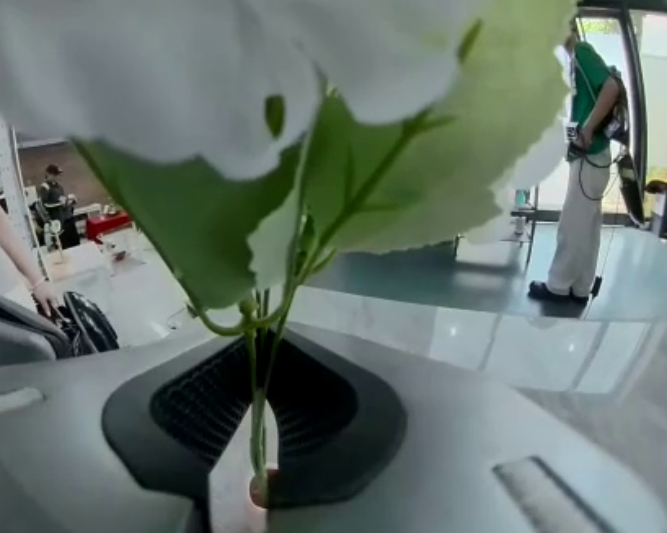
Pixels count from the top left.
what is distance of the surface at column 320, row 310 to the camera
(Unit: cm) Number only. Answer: 50.2
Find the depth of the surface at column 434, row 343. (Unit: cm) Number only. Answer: 41.1
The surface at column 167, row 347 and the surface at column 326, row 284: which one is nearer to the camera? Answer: surface at column 167, row 347
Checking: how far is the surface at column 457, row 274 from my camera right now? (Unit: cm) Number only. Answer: 204.2
